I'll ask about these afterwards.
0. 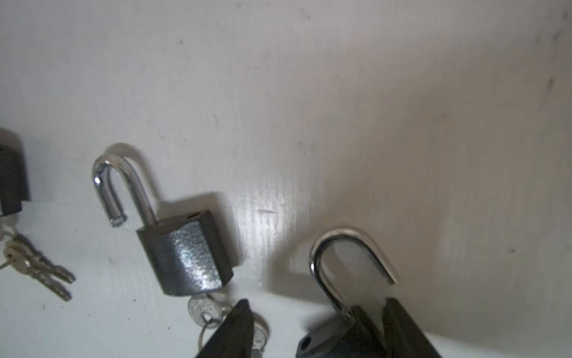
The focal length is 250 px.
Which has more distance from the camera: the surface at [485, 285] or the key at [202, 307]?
The key at [202, 307].

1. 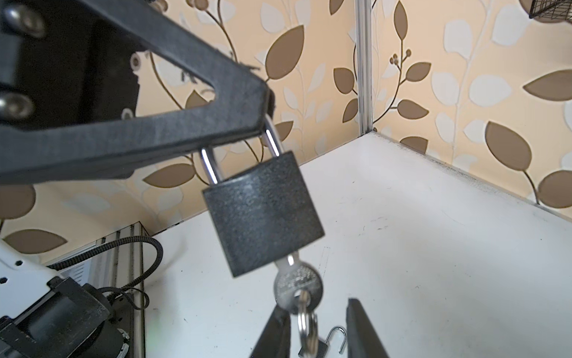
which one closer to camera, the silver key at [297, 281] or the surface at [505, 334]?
The silver key at [297, 281].

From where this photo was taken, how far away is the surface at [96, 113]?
~9.6 centimeters.

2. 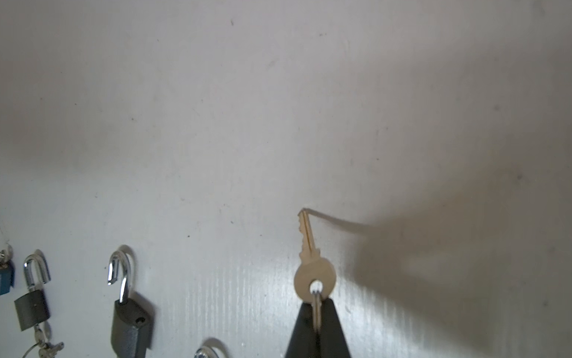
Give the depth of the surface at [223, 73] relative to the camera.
~13.7 centimeters.

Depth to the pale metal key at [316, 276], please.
~10.1 centimeters.

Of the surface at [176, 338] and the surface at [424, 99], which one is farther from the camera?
The surface at [176, 338].

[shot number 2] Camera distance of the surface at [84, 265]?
~23.0 centimeters.

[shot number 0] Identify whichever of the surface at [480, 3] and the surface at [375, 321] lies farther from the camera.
The surface at [375, 321].

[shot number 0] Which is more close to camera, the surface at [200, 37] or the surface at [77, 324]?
The surface at [200, 37].

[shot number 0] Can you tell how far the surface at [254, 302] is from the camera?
~11.4 centimeters.

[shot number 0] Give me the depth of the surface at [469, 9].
~6.1 centimeters.

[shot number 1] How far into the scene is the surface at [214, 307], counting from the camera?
~44.5 centimeters.

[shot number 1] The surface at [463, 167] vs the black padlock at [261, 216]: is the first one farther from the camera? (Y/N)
Y.

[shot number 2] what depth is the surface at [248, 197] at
~13.5 centimeters.

